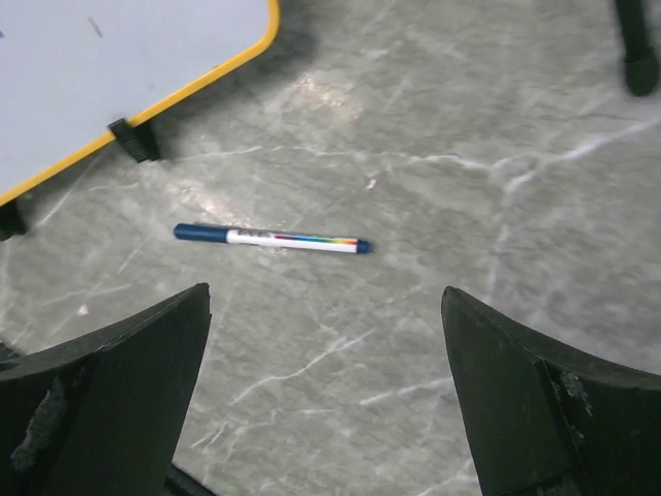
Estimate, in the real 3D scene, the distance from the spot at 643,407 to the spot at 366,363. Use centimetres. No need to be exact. It's about 25 cm.
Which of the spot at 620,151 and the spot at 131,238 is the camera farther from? That would be the spot at 131,238.
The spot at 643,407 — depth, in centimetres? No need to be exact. Maybe 5 cm.
